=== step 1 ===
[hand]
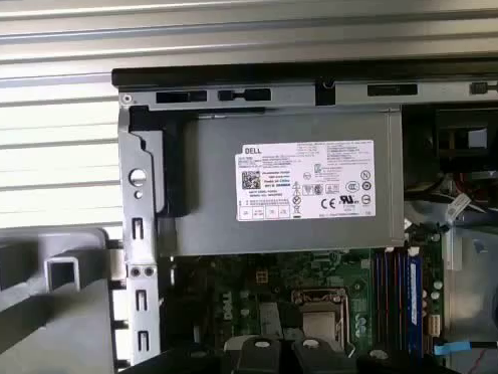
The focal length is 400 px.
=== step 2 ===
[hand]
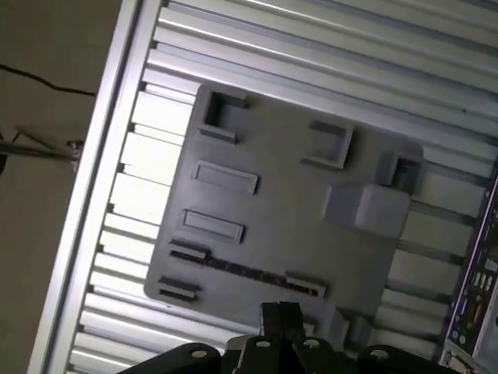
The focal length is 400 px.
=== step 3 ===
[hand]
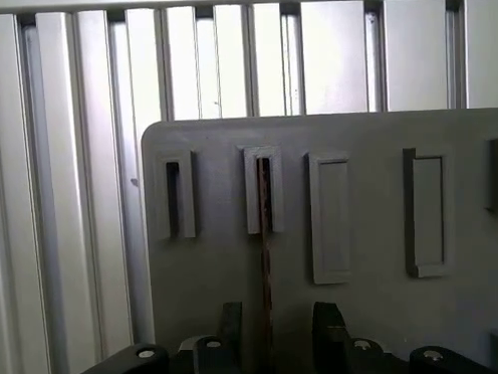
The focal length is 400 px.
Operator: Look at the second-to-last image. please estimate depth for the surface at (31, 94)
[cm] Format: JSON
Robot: {"result_cm": 118.4}
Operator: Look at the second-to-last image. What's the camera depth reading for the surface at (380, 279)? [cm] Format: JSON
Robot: {"result_cm": 36.9}
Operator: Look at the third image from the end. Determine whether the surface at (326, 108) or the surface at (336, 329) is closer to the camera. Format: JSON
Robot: {"result": "surface at (326, 108)"}
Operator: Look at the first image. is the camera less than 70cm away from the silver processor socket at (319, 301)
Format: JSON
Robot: {"result": true}
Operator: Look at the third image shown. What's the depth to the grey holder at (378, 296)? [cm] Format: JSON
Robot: {"result_cm": 18.3}
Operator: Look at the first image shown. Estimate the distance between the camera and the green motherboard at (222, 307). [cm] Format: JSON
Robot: {"result_cm": 36.4}
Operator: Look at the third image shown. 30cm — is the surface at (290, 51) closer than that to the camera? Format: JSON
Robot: {"result": true}
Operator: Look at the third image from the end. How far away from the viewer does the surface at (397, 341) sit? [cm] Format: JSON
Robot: {"result_cm": 35.9}
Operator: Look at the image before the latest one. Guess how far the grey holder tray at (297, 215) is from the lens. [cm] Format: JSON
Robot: {"result_cm": 36.6}
